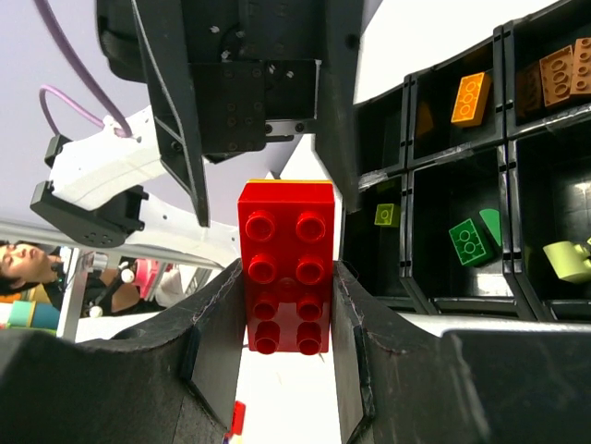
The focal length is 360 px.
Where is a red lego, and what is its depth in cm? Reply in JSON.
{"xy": [286, 216], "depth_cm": 12.3}
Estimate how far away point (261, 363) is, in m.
0.78
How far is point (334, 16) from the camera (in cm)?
16.9
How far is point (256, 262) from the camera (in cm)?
12.5
